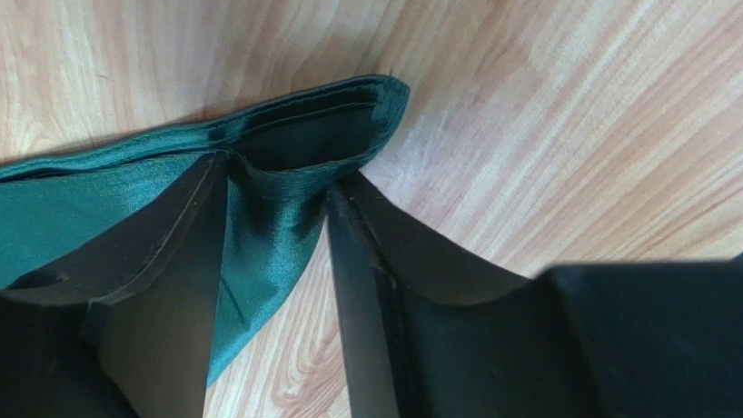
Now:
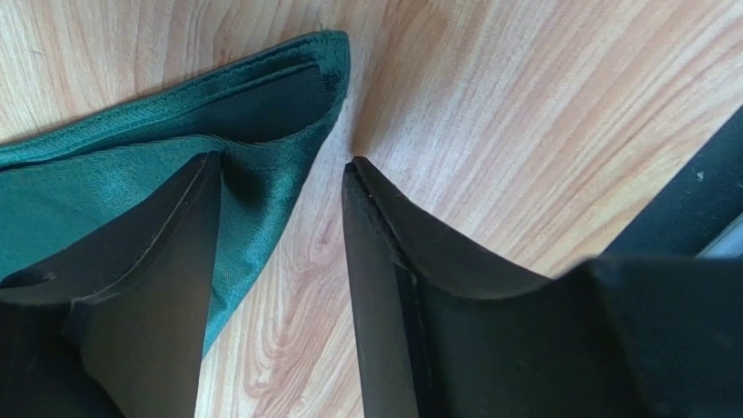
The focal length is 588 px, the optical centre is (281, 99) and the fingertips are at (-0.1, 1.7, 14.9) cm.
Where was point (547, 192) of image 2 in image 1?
[616, 247]
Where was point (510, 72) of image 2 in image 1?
[600, 133]
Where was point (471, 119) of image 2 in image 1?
[551, 174]
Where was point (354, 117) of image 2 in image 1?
[429, 164]
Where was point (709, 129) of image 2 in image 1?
out of view
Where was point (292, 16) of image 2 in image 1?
[380, 64]
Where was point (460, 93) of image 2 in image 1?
[543, 149]
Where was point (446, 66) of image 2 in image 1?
[533, 123]
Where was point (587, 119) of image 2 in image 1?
[673, 184]
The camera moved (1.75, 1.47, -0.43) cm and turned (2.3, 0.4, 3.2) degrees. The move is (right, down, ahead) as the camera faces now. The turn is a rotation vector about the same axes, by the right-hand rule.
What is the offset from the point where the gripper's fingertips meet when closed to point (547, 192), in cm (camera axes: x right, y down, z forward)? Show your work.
Same point in image 1: (616, 247)
Lens distortion: small
Without the rotation = (616, 247) rotated by (-2.3, -0.4, -3.2) degrees = (622, 253)
Shift in x = 622 - 547 = 75 px
Pixels from centre = 622 - 281 = 341 px
Depth = (focal length · move right - pixels from centre · move ahead) / shift = (588 · 1.75 - 341 · (-0.43)) / 75 = (1029 - (-146.63)) / 75 = 1175.63 / 75 = 15.7 cm
Right of the camera = (x - centre x) · depth / focal length = (547 - 281) · 15.7 / 588 = 7.1 cm
Down from the camera = (y - centre y) · depth / focal length = (192 - 99) · 15.7 / 588 = 2.5 cm
From the fingertips = (right, down, depth) - fingertips = (7.1, 2.5, 15.7) - (-0.1, 1.7, 14.9) = (7.2, 0.8, 0.8) cm
Between the fingers? no
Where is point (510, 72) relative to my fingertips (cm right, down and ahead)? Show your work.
Same point in image 1: (600, 133)
Lens distortion: small
Without the rotation = (600, 133) rotated by (-2.3, -0.4, -3.2) degrees = (598, 139)
Shift in x = 598 - 510 = 88 px
Pixels from centre = 598 - 281 = 317 px
Depth = (focal length · move right - pixels from centre · move ahead) / shift = (588 · 1.75 - 317 · (-0.43)) / 88 = (1029 - (-136.31)) / 88 = 1165.31 / 88 = 13.2 cm
Right of the camera = (x - centre x) · depth / focal length = (510 - 281) · 13.2 / 588 = 5.1 cm
Down from the camera = (y - centre y) · depth / focal length = (72 - 99) · 13.2 / 588 = -0.6 cm
From the fingertips = (right, down, depth) - fingertips = (5.1, -0.6, 13.2) - (-0.1, 1.7, 14.9) = (5.2, -2.3, -1.7) cm
Between the fingers? no
